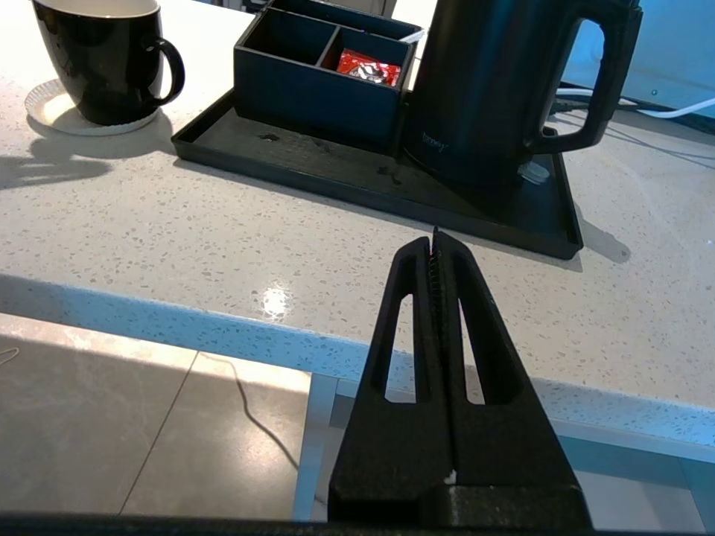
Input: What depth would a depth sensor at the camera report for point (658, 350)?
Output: 0.330 meters
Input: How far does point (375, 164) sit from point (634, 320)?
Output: 0.259 meters
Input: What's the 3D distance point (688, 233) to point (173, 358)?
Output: 1.176 meters
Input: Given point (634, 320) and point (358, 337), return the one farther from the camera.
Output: point (634, 320)
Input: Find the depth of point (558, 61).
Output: 0.387 meters
